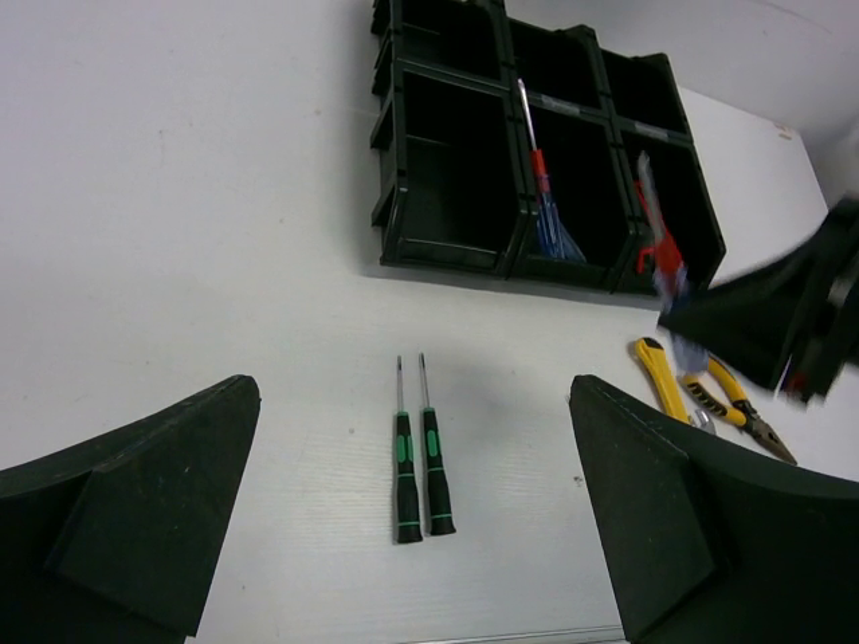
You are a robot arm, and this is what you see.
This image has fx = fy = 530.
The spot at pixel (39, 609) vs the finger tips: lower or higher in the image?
Lower.
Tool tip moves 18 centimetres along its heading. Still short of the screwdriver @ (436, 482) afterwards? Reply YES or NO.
NO.
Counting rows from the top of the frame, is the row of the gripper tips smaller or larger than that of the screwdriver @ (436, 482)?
Smaller.
